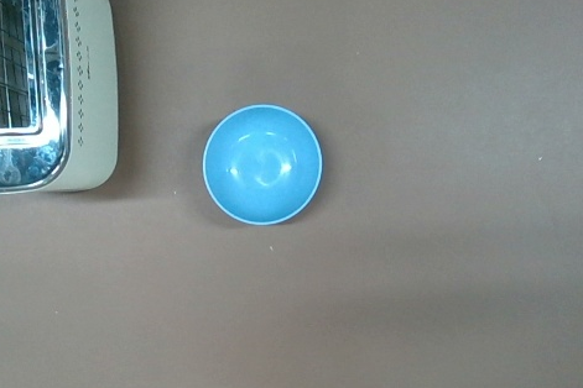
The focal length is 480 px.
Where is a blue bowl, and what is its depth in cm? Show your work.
Pixel: (264, 157)
Endpoints: (262, 105), (262, 224)
Span in the image = 224 - 105 = 119 px
Actual span ≈ 13.6 cm
Depth = focal length · actual span / span in the image = 480 · 13.6 / 119 = 54.9 cm
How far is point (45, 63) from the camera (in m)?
0.431
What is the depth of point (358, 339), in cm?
61.9
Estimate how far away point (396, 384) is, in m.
0.624
